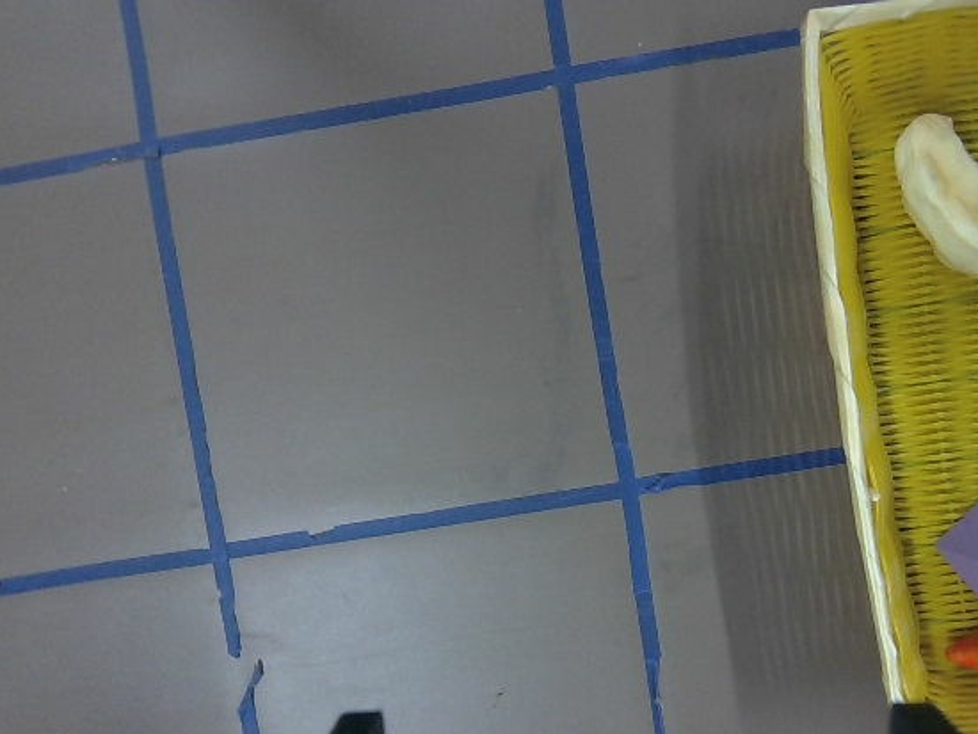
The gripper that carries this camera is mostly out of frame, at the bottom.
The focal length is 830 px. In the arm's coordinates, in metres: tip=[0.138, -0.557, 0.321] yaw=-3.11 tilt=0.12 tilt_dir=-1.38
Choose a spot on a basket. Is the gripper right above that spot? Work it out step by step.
Basket: pixel (977, 382)
Where the gripper would land: (608, 534)
Gap right in the image ≈ 0.209 m
Gap up in the image ≈ 0.082 m
Image right, in the arm's axes = (cos(yaw), sin(yaw)) = (cos(-3.11), sin(-3.11)) = (-1.000, -0.032)
Image up, in the arm's axes = (-sin(yaw), cos(yaw)) = (0.032, -1.000)
Move = gap right * image right + gap up * image up = 0.209 * (-1.000, -0.032) + 0.082 * (0.032, -1.000) = (-0.206, -0.089) m
New position = tip + move = (0.138, -0.557) + (-0.206, -0.089) = (-0.068, -0.646) m
Length of the move = sqrt((-0.206)^2 + (-0.089)^2) = 0.224 m
Lined up (within 0.02 m)? 0.224 >= 0.02, so no
